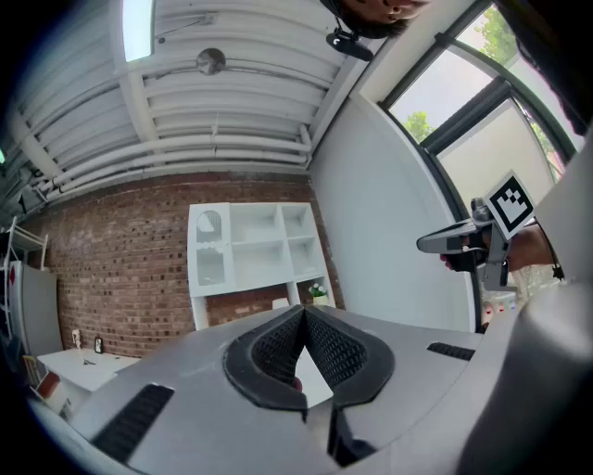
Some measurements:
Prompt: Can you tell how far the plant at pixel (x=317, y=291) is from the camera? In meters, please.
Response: 1.053 meters.

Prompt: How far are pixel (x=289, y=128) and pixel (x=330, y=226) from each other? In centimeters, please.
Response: Roughly 128.5 centimeters.

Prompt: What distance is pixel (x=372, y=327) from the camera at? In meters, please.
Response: Roughly 0.069 meters from the viewpoint.

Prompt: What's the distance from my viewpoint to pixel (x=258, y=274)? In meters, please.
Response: Its depth is about 1.148 meters.

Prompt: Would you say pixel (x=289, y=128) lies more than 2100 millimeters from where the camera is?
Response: nope

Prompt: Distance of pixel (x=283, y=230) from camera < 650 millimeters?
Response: nope

